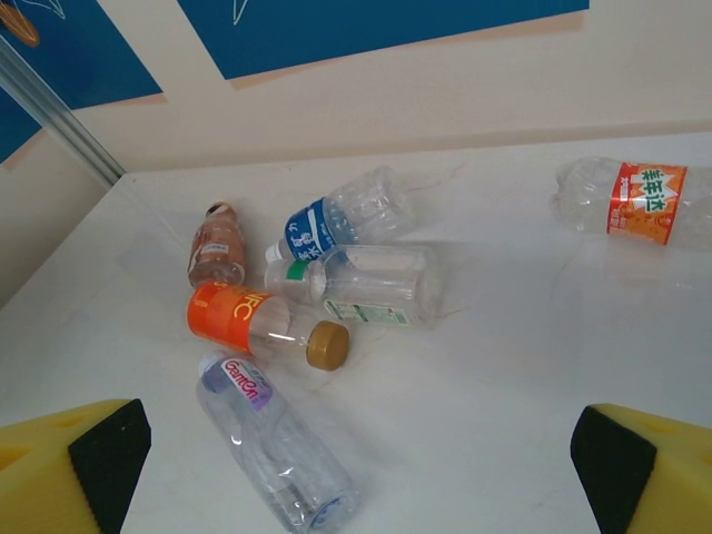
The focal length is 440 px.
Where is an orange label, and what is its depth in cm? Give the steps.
Position in the image: (646, 189)
Edges: (638, 235), (653, 165)
Span in pixels = sqrt((653 - 638)^2 + (235 - 165)^2) = 72 px
True span ≈ 5.2 cm
Distance = focal length * true span / span in pixels = 440 * 5.2 / 72 = 31.8 cm
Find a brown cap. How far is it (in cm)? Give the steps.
Position in the image: (327, 350)
Edges: (323, 368), (334, 323)
Span in pixels = sqrt((334 - 323)^2 + (368 - 323)^2) = 46 px
True span ≈ 3.9 cm
Distance = focal length * true span / span in pixels = 440 * 3.9 / 46 = 37.3 cm
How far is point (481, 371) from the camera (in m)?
0.330
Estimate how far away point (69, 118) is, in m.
0.750
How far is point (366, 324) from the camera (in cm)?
39.5
